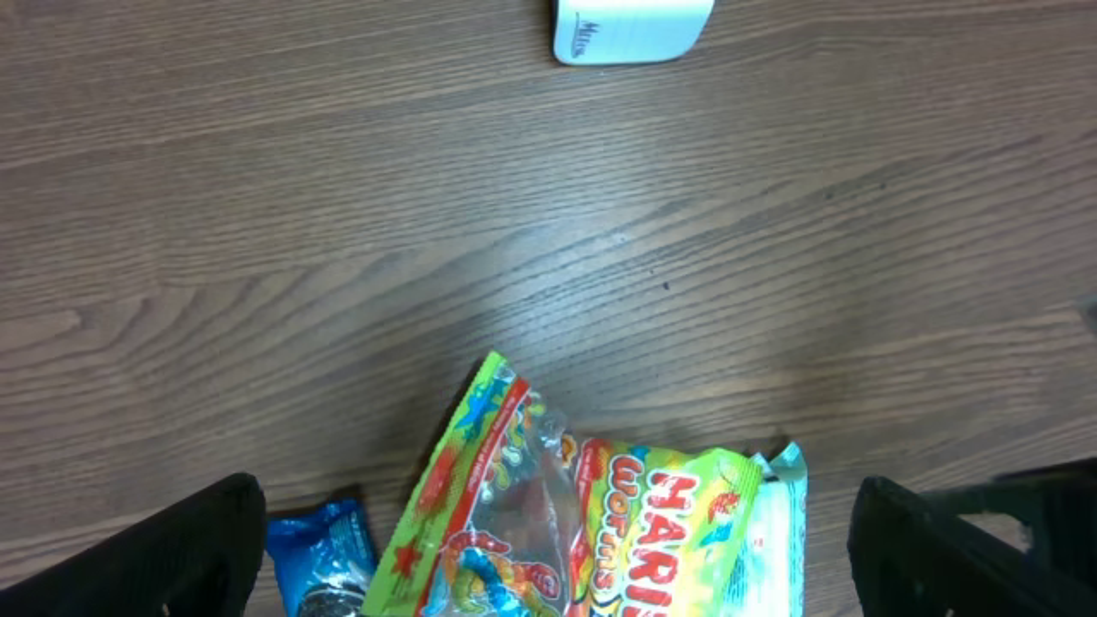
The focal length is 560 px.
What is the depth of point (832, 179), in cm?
36.9
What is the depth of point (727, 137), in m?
0.36
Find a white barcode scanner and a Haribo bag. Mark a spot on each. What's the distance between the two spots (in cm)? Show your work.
White barcode scanner: at (611, 31), depth ≈ 32.0 cm
Haribo bag: at (557, 525), depth ≈ 31.7 cm
Difference across the image ≈ 28.5 cm
Depth difference = 32.0 − 31.7 = 0.3 cm
Distance = √(difference across the image² + depth difference²) = √(28.5² + 0.3²) = 28.5 cm
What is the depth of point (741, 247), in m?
0.36
